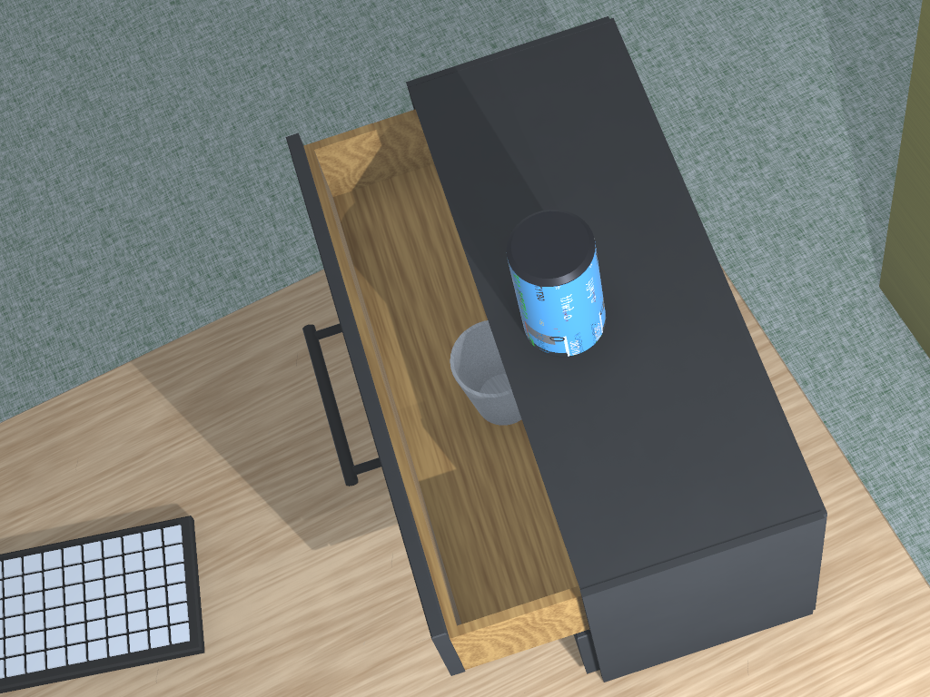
1. Guess how far the can at (x=557, y=282) is from the lens.
[A] 2.0 ft
[B] 8.1 ft
[C] 4.0 ft
[C] 4.0 ft
2. Estimate depth: pixel (x=406, y=309).
[A] 4.9 ft
[B] 2.5 ft
[A] 4.9 ft
3. I need to know: is pixel (x=467, y=533) over 10 ft from the camera?
[A] No
[B] Yes
[A] No
4. Estimate how far from the lens pixel (x=507, y=346) is.
[A] 4.4 ft
[B] 9.0 ft
[A] 4.4 ft
5. Can you tell how far pixel (x=816, y=584) is from the camera?
[A] 7.6 ft
[B] 2.6 ft
[C] 4.5 ft
[C] 4.5 ft
6. Along the viewing direction, how far away is pixel (x=451, y=119)?
[A] 8.8 ft
[B] 4.7 ft
[B] 4.7 ft
7. Where along the depth axis is pixel (x=568, y=154), counting from the camera?
[A] 17.7 ft
[B] 9.1 ft
[C] 4.6 ft
[D] 34.7 ft
[C] 4.6 ft
